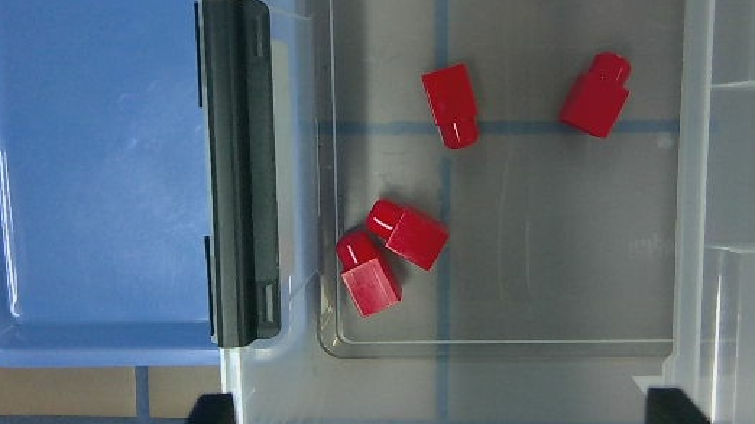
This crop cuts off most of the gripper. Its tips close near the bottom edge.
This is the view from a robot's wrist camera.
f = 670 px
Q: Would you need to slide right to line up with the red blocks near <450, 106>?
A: Yes.
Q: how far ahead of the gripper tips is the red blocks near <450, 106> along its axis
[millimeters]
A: 316 mm.
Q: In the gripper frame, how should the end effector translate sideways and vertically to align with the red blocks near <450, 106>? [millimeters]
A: Right: 31 mm, up: 62 mm.
